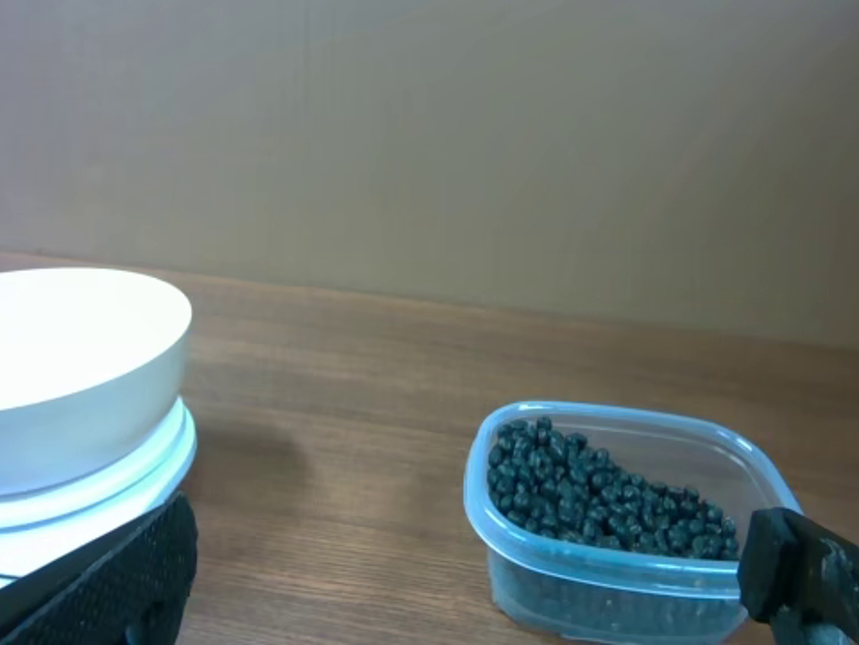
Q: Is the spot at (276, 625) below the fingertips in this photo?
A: Yes.
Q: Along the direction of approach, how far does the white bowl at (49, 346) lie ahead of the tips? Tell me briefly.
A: That'd be 10.1 inches.
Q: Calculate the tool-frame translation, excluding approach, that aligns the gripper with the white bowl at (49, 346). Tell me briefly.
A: It's 11.0 inches left and 3.8 inches down.
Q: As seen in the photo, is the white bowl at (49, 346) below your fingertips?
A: No.
